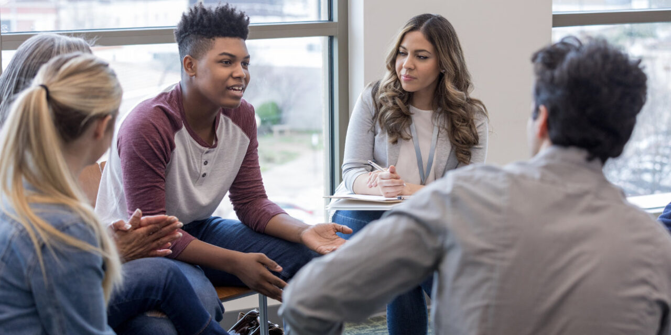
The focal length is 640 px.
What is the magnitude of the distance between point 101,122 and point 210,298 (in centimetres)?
71

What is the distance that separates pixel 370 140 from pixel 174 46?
96 cm

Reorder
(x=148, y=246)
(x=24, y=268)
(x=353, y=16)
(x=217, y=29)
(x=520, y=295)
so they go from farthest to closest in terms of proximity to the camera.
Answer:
(x=353, y=16)
(x=217, y=29)
(x=148, y=246)
(x=24, y=268)
(x=520, y=295)

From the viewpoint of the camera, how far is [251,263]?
188 centimetres

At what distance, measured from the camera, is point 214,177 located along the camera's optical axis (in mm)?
2113

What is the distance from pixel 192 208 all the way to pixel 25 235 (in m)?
0.92

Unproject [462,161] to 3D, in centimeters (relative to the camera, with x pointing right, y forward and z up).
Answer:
(48, 242, 2)

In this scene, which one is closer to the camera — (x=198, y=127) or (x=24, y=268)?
(x=24, y=268)

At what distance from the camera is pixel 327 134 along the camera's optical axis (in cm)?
312

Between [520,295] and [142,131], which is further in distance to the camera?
[142,131]

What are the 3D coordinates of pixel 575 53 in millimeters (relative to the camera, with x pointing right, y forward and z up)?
(370, 993, 176)

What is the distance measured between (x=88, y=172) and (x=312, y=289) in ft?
4.51

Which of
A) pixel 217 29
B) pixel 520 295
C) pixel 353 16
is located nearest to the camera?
pixel 520 295

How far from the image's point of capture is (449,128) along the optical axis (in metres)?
2.43

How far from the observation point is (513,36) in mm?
3080

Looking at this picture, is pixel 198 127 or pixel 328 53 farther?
pixel 328 53

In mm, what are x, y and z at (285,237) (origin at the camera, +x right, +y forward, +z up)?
(-162, 2082, -228)

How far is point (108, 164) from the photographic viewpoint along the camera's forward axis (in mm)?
2039

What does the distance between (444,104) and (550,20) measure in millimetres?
1034

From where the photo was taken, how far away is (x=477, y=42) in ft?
9.90

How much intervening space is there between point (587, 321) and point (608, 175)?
3.18 metres

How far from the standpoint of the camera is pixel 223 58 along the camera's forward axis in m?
2.03

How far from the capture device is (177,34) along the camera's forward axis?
2123mm
